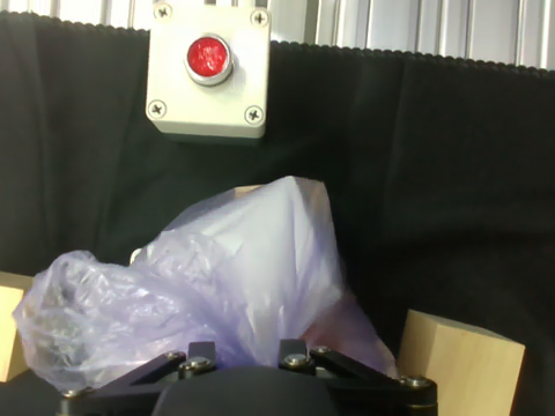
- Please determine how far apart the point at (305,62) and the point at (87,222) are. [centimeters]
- 20.2 centimeters
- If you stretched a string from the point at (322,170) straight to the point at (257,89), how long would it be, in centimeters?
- 10.0 centimeters
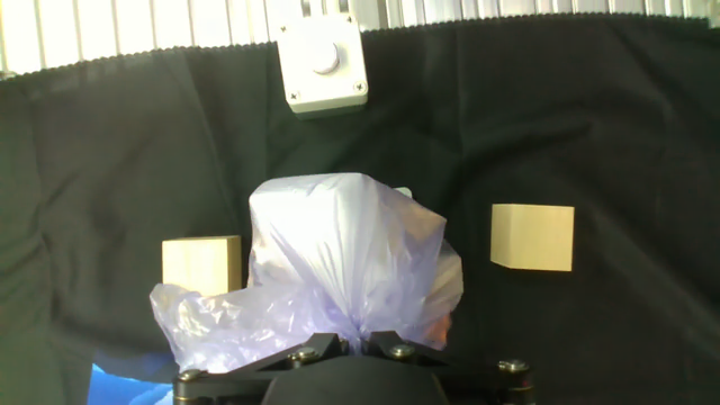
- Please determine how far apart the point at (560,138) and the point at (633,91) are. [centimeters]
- 9.1 centimeters
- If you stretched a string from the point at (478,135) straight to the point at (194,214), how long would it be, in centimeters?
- 30.4 centimeters
